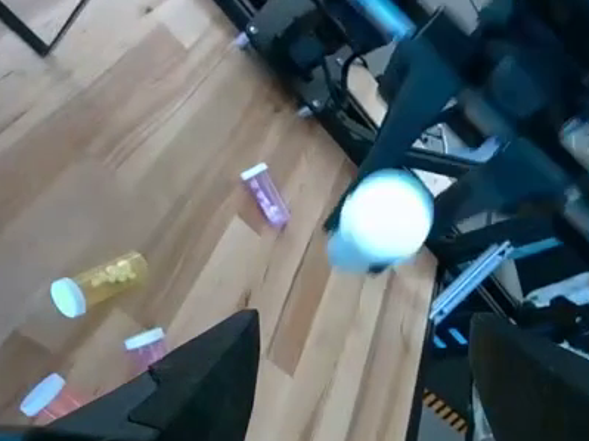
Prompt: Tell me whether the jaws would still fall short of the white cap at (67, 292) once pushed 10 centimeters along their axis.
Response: Yes

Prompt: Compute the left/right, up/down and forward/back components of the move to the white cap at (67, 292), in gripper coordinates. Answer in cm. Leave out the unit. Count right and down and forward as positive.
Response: (-18.4, 7.6, 18.7)

